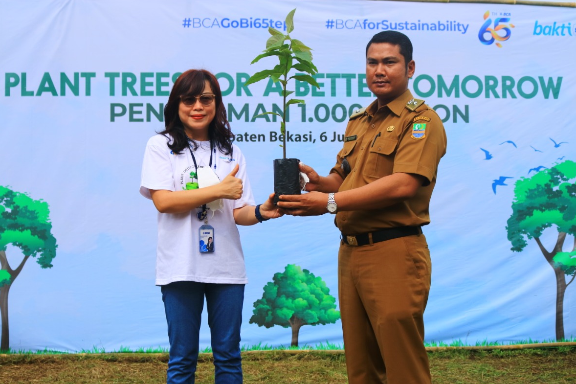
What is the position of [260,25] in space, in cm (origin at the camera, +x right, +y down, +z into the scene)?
(-18, -112, 395)

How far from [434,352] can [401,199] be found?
2257mm

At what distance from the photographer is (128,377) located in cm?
349

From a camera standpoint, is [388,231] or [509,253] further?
[509,253]

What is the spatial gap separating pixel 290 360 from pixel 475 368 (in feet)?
3.80

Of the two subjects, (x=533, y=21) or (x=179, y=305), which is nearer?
(x=179, y=305)

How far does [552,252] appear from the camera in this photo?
402 cm

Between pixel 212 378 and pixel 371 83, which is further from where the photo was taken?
pixel 212 378

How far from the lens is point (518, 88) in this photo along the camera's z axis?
161 inches

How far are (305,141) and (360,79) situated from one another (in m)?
0.58

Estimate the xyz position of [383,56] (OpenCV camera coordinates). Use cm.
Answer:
(35, -49, 212)

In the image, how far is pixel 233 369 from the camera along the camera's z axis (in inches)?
85.1

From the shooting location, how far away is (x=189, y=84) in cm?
220

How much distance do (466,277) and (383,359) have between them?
2024mm

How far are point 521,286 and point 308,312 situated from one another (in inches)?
57.6

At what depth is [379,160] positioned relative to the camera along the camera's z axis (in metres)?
2.15

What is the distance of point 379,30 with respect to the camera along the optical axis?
4.04 metres

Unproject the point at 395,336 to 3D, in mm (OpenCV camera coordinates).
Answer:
(374, 500, 2042)

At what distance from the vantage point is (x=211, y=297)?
219 centimetres

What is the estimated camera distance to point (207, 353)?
3.85m

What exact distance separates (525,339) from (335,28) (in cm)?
248
